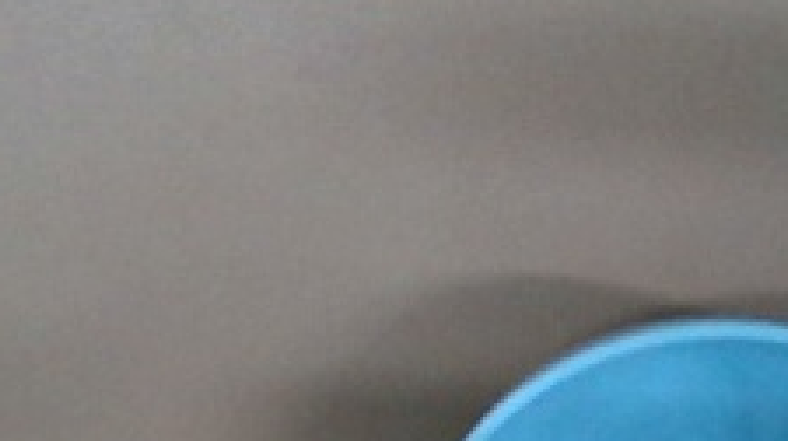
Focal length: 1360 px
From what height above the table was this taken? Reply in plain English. The camera is 0.324 meters above the table.
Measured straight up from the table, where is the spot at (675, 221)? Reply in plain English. Measured up from the table, the spot at (675, 221) is at 0.000 meters.
